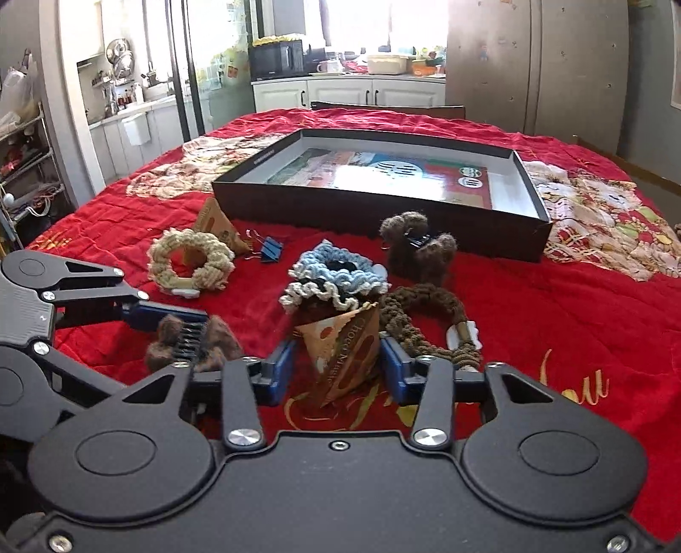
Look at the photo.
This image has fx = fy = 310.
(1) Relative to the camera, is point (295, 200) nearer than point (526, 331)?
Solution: no
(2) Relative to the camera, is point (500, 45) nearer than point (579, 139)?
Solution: no
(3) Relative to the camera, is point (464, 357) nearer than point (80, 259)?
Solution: yes
